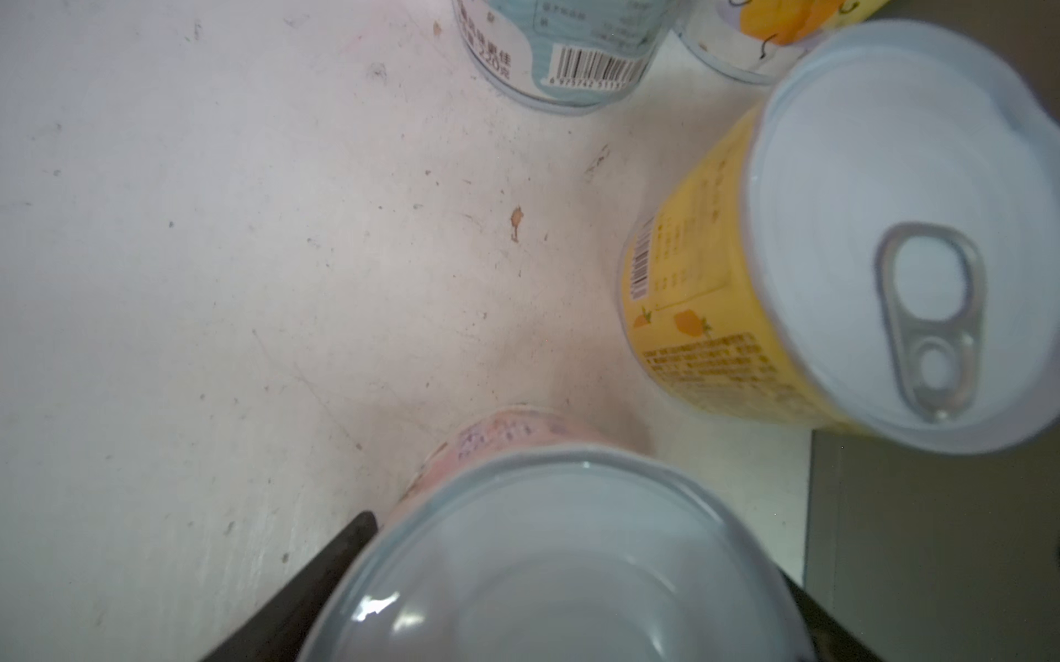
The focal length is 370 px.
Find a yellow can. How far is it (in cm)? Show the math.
Location: (833, 263)
Opposite edges: (839, 33), (839, 426)
Apparent size = 426 − 33 = 393 px
Actual size ≈ 6.7 cm
Distance = focal length × actual size ÷ apparent size = 370 × 6.7 ÷ 393 = 6.3 cm
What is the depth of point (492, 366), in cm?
11.4
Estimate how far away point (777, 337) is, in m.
0.064
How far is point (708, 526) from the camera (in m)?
0.064
